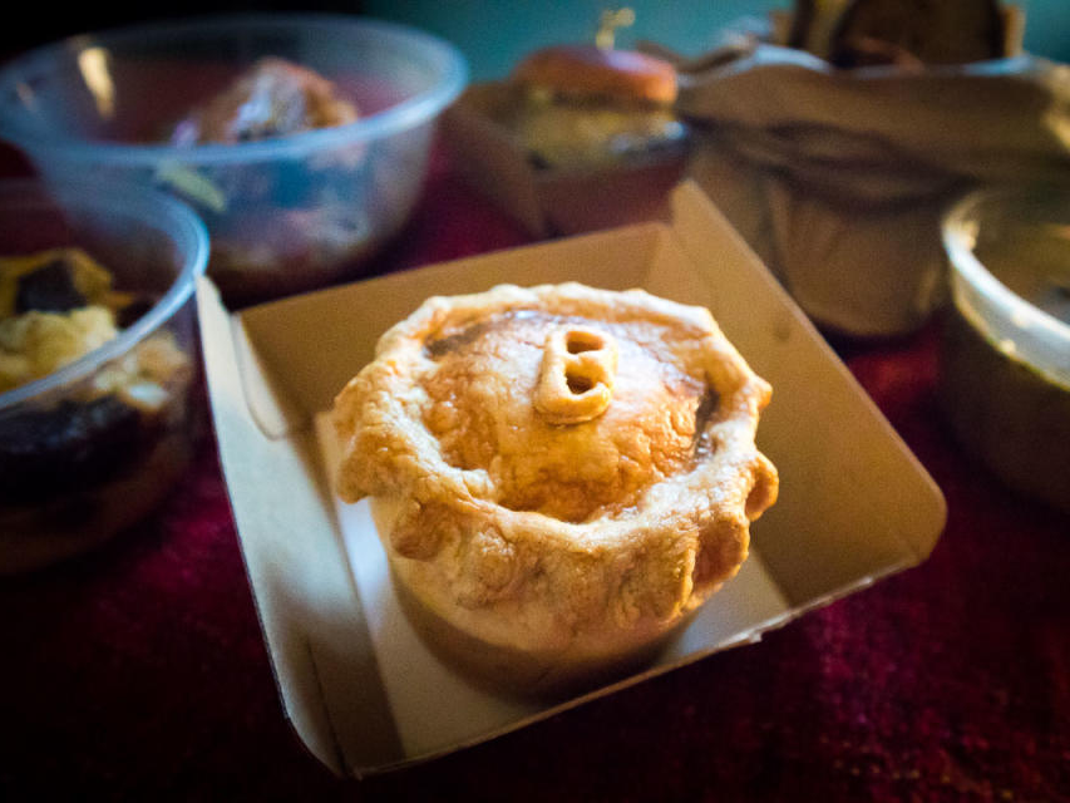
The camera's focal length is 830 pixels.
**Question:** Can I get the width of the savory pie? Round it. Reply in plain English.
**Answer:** The physical width of the savory pie comes out to 0.09 metres.

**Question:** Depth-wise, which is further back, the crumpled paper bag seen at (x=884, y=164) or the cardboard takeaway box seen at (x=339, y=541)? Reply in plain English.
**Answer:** In terms of distance to the camera, between the crumpled paper bag seen at (x=884, y=164) and the cardboard takeaway box seen at (x=339, y=541) the larger belongs to the crumpled paper bag.

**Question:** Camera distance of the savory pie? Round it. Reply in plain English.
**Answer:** The distance from the camera to the savory pie is 0.18 metres.

